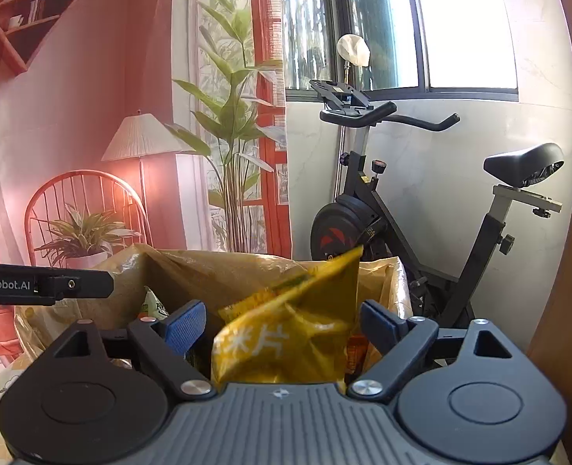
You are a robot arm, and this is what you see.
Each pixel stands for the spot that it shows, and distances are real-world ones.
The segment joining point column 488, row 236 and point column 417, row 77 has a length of 874 millimetres.
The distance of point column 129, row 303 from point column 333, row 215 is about 1021 millimetres.
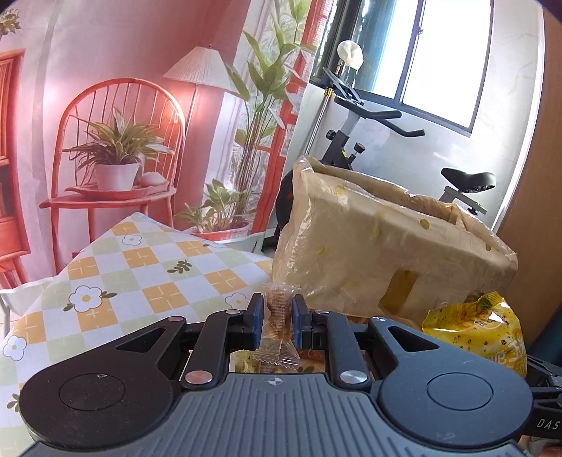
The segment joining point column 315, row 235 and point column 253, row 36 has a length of 817 millimetres.
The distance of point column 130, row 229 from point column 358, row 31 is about 1950 millimetres.
